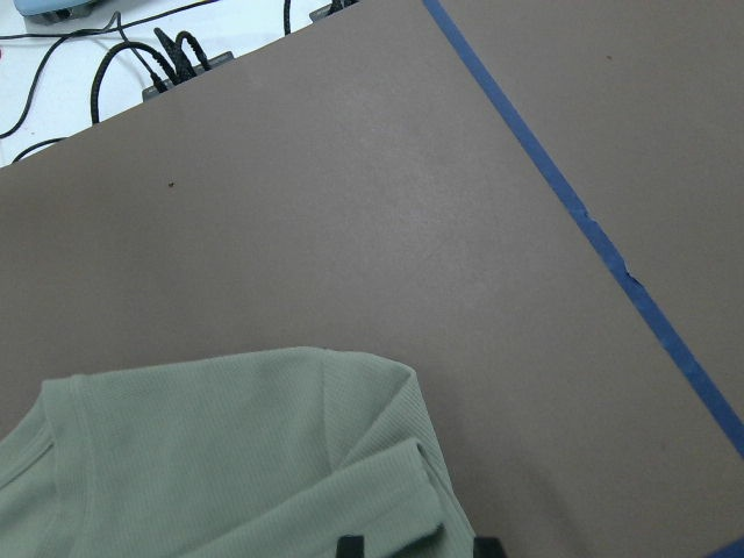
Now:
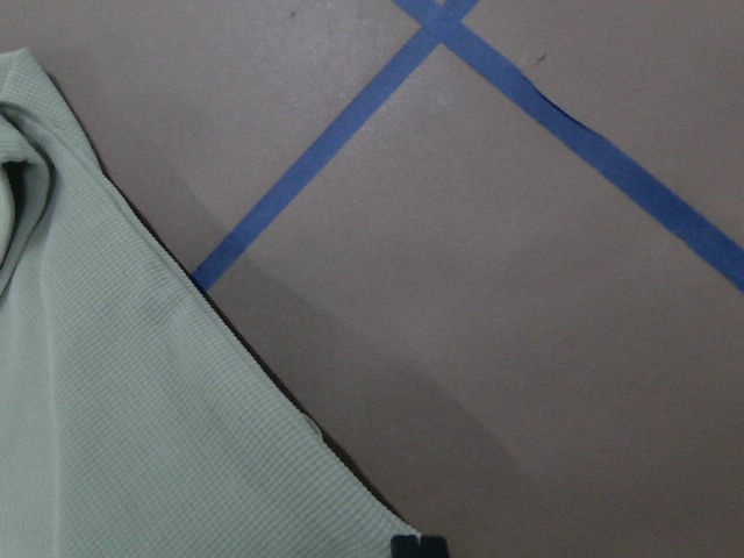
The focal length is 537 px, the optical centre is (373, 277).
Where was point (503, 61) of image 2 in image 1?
out of view
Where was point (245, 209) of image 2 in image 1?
out of view
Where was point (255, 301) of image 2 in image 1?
out of view
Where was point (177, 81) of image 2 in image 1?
[541, 455]
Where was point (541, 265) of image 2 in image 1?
out of view
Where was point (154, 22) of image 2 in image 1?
[527, 388]
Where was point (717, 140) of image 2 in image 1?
out of view
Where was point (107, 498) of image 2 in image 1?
out of view
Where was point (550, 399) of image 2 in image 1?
out of view
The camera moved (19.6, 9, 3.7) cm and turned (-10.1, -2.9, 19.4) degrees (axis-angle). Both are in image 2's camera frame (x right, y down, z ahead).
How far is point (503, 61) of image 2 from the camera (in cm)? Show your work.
Same point in image 1: out of view, so can't triangulate
Depth by eye ≈ 19.1 cm
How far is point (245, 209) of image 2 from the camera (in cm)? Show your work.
Same point in image 1: out of view, so can't triangulate
Depth by eye ≈ 21.2 cm
